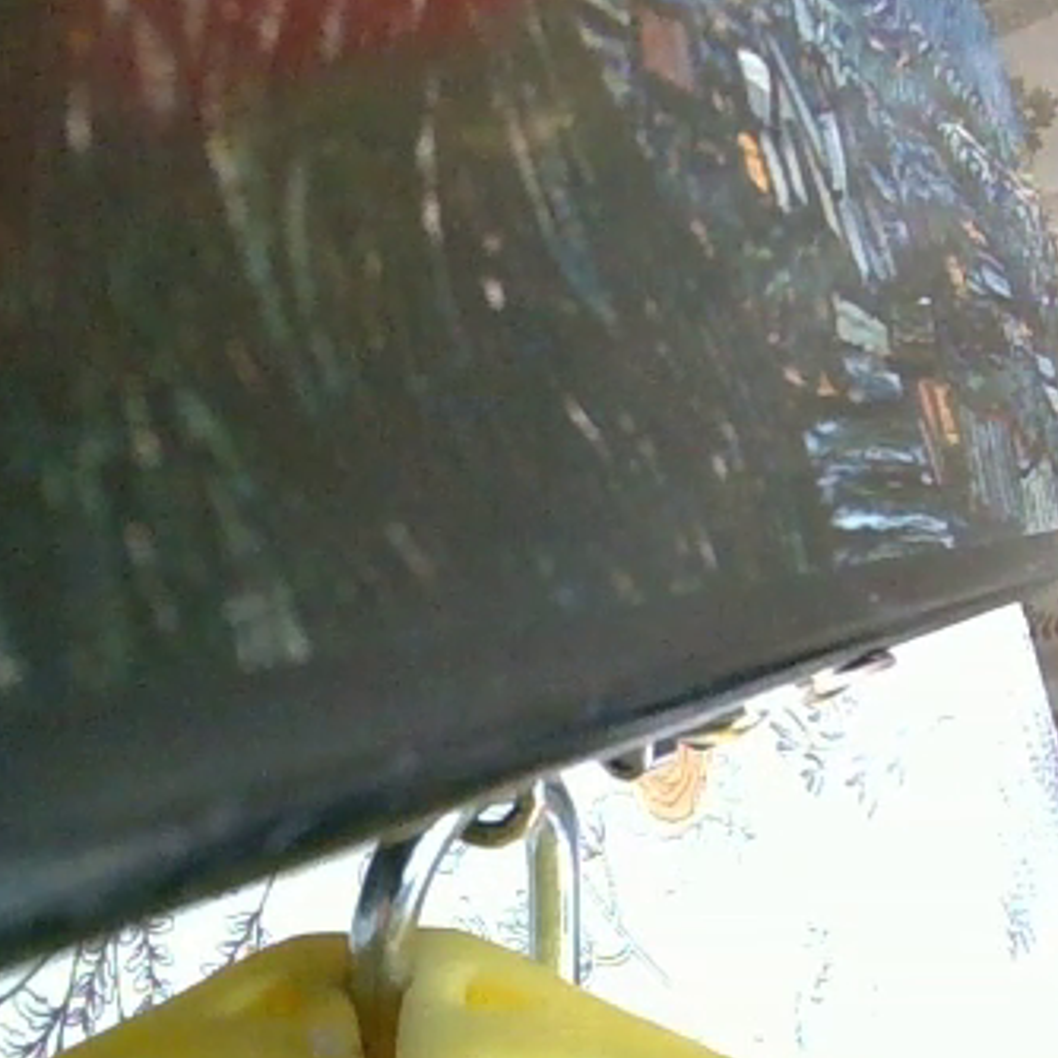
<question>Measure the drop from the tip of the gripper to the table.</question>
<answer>The drop is 4.2 centimeters.</answer>
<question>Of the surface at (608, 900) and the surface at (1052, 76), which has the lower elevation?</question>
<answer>It's the surface at (608, 900).</answer>
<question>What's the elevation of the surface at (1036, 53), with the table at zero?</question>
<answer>It's 5.7 centimeters up.</answer>
